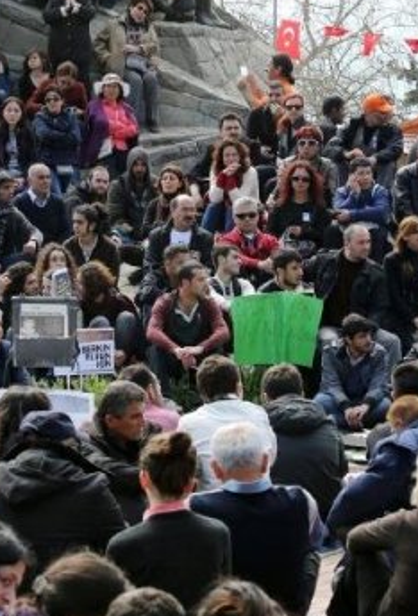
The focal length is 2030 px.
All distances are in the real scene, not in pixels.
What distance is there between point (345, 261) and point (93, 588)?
31.5ft

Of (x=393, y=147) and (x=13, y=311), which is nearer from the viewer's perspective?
(x=13, y=311)

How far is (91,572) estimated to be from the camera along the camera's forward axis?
5.69 metres

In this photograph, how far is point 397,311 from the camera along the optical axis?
50.0 feet

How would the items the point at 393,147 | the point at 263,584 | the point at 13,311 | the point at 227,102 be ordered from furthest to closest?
the point at 227,102 → the point at 393,147 → the point at 13,311 → the point at 263,584

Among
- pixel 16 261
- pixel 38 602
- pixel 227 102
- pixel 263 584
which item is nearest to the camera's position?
pixel 38 602

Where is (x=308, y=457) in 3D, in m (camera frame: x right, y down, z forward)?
(0.49, 0.74, 10.16)

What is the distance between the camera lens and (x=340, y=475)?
10328mm

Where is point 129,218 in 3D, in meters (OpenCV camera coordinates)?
(-0.71, -0.80, 18.23)

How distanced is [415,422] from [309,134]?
7.66 m

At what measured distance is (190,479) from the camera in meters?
6.83

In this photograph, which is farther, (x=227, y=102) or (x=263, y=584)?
(x=227, y=102)

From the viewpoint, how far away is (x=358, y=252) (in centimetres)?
1496

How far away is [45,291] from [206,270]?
114 cm

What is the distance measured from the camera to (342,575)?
380 inches

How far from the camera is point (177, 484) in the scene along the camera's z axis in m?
6.82

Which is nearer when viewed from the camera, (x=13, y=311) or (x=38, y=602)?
(x=38, y=602)

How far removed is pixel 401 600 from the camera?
8.89 metres

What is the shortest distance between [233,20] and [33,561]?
19.3 meters

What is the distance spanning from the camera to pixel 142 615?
5.11 m

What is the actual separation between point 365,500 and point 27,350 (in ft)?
10.3

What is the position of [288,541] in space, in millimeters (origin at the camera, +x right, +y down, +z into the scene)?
(293, 862, 7585)

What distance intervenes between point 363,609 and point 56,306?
3570 millimetres
